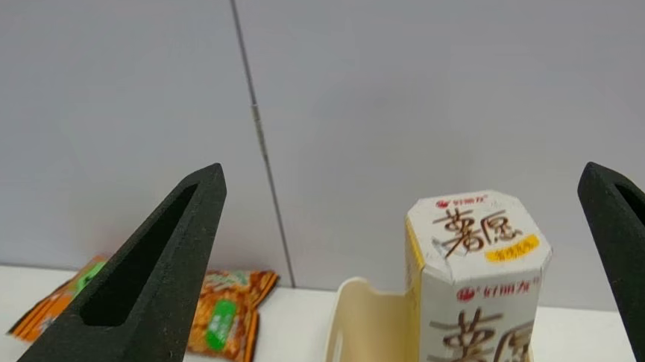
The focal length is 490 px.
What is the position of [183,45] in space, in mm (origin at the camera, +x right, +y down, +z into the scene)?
(-102, -101, 371)

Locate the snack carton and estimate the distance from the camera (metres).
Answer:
(474, 309), 0.210 metres

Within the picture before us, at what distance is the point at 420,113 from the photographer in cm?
35.8

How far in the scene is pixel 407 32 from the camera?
12.80 inches

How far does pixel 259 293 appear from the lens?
1.547ft

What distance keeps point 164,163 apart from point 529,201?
316 mm

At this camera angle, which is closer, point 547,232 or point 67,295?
point 547,232

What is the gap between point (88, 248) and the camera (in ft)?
1.76

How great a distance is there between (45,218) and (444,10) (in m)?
0.45

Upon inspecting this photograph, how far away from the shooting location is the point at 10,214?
1.745 feet

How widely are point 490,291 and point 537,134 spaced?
0.607ft

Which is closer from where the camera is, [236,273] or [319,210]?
[319,210]

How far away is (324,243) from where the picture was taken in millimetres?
456

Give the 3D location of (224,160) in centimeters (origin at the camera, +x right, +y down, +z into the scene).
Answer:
(-8.3, -1.7, 42.6)

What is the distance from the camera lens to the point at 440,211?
23.5 centimetres

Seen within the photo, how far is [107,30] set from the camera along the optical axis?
37.9cm

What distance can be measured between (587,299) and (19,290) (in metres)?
0.59

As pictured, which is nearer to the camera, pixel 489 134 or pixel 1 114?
pixel 489 134
